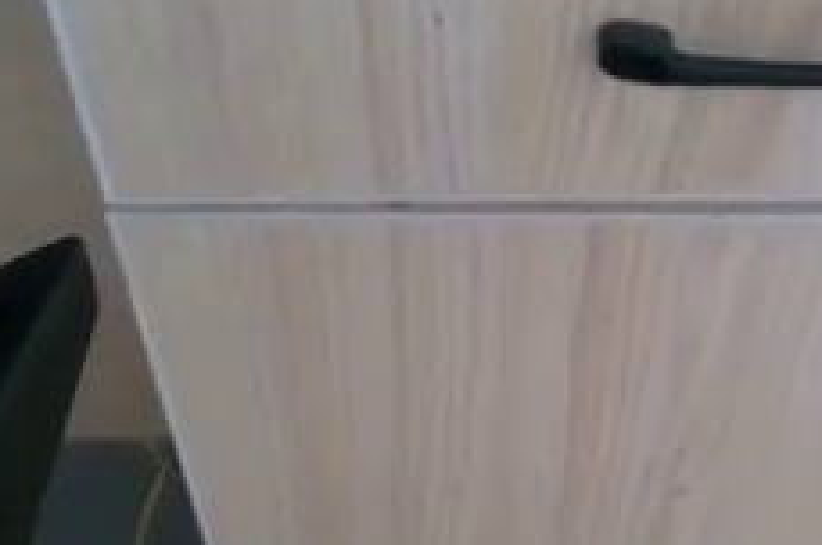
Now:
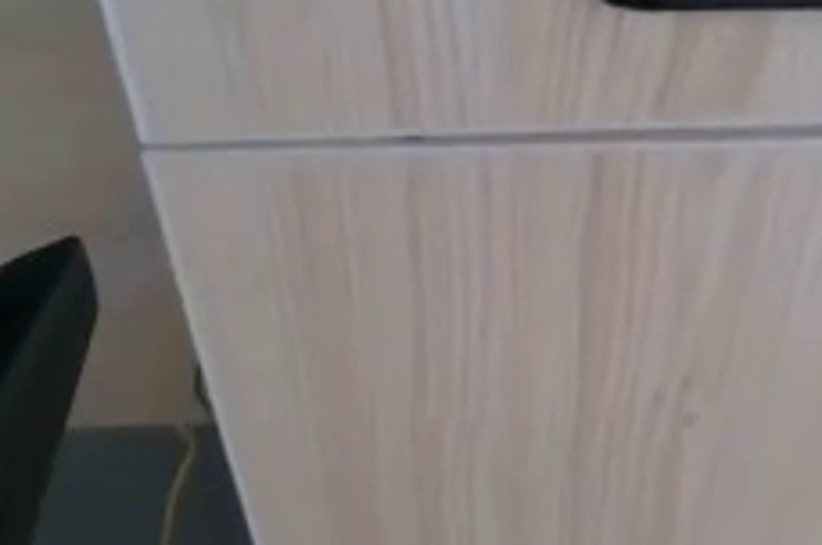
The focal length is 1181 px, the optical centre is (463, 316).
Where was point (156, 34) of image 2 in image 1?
[120, 92]
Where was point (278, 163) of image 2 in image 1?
[252, 225]
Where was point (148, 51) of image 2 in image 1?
[113, 110]
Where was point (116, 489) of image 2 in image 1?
[89, 507]
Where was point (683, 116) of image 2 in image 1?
[687, 189]
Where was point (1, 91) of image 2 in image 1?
out of view
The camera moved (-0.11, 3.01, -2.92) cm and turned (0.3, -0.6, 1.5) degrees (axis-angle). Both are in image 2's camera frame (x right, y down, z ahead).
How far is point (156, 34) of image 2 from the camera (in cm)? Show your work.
Same point in image 1: (120, 92)
Lens distortion: small
Corrected for the turn = (120, 92) rotated by (-0.3, 0.6, -1.5) degrees = (128, 108)
Disparity in y = 108 - 34 = 74 px
Pixels from centre = 108 - 316 = -208 px
Depth = (focal length * move down - pixels from centre * move ahead) / disparity = (1181 * 3.01 - (-208) * (-2.92)) / 74 = (3554.81 - 607.36) / 74 = 2947.45 / 74 = 39.8 cm
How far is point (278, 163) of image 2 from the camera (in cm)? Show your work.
Same point in image 1: (252, 225)
Lens distortion: small
Corrected for the turn = (252, 225) rotated by (-0.3, 0.6, -1.5) degrees = (263, 237)
Disparity in y = 237 - 163 = 74 px
Pixels from centre = 237 - 316 = -79 px
Depth = (focal length * move down - pixels from centre * move ahead) / disparity = (1181 * 3.01 - (-79) * (-2.92)) / 74 = (3554.81 - 230.68) / 74 = 3324.13 / 74 = 44.9 cm
